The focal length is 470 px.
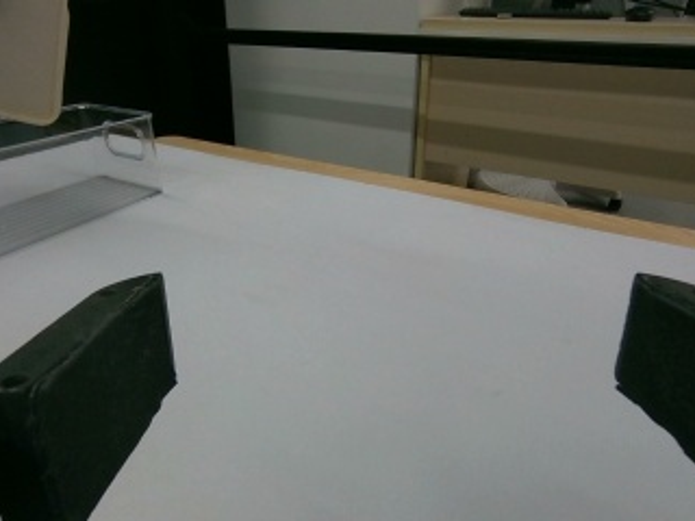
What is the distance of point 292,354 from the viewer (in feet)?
0.808

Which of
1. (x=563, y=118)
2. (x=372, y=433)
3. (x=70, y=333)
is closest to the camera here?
(x=70, y=333)

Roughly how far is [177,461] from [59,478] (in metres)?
0.139

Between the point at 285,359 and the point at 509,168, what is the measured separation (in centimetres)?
135.1

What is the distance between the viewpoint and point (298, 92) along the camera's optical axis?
1656 millimetres

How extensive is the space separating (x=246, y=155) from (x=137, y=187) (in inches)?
8.29

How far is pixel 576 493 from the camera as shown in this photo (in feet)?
0.575

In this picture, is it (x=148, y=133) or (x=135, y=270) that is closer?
(x=135, y=270)

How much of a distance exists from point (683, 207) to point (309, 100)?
1184 millimetres

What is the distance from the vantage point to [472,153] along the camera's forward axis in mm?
1475

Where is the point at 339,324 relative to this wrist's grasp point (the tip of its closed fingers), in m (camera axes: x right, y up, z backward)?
(-0.014, -0.030, -0.156)

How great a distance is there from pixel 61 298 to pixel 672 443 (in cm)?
33.3

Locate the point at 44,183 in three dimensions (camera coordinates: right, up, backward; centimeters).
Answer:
(-24.3, 6.2, -37.7)

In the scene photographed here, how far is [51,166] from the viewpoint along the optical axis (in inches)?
14.75

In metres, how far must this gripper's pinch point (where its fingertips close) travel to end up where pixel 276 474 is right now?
0.111

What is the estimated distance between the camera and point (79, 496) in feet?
0.222

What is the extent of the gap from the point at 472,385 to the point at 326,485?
0.086 m

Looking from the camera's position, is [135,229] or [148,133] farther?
[148,133]

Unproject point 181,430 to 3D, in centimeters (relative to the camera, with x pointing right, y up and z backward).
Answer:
(-7.1, -7.3, -20.2)

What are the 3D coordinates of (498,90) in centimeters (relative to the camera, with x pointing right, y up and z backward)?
(43.2, 48.9, -134.4)

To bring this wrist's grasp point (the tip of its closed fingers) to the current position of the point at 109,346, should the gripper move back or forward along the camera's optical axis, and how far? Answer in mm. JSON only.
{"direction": "back", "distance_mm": 38}

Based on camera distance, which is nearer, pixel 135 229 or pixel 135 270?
pixel 135 270

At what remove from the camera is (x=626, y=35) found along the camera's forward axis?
112.4 cm

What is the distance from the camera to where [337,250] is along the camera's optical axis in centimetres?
34.9

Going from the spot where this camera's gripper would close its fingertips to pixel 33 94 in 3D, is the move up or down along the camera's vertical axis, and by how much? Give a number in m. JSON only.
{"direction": "up", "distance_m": 0.129}

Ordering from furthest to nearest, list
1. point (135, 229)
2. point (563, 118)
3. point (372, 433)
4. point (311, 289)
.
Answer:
1. point (563, 118)
2. point (135, 229)
3. point (311, 289)
4. point (372, 433)

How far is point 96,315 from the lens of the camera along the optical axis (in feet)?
0.248
